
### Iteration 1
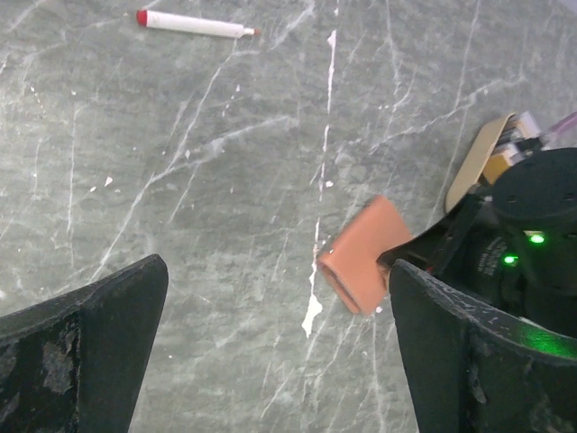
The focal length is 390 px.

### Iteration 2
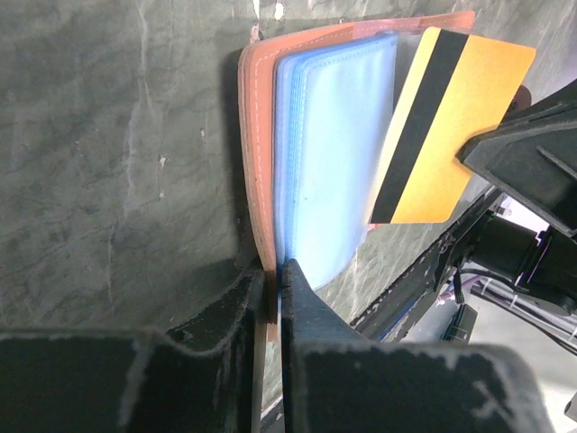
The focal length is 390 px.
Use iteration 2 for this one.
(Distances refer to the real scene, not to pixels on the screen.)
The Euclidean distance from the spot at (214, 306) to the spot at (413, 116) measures 0.115 metres.

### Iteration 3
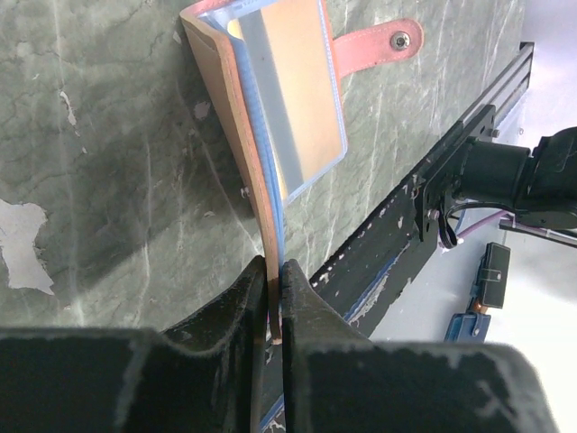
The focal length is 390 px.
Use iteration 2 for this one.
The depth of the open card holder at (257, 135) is 0.111 metres.
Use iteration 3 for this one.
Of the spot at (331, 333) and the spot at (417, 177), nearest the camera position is the spot at (331, 333).
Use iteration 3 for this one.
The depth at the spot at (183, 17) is 0.143 metres.
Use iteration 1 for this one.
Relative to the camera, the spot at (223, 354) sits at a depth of 0.327 metres.
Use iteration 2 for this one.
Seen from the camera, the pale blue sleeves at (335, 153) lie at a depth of 0.142 metres.
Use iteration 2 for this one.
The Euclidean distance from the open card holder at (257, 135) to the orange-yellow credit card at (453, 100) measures 0.094 metres.
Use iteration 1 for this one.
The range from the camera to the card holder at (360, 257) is 0.392 metres.
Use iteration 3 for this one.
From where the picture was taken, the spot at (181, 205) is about 0.168 metres away.
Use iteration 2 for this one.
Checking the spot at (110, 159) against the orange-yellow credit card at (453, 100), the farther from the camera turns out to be the orange-yellow credit card at (453, 100).
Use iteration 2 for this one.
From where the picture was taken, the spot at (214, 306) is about 0.096 metres away.
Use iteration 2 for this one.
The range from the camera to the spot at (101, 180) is 0.089 metres.
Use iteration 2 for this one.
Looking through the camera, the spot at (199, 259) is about 0.125 metres away.
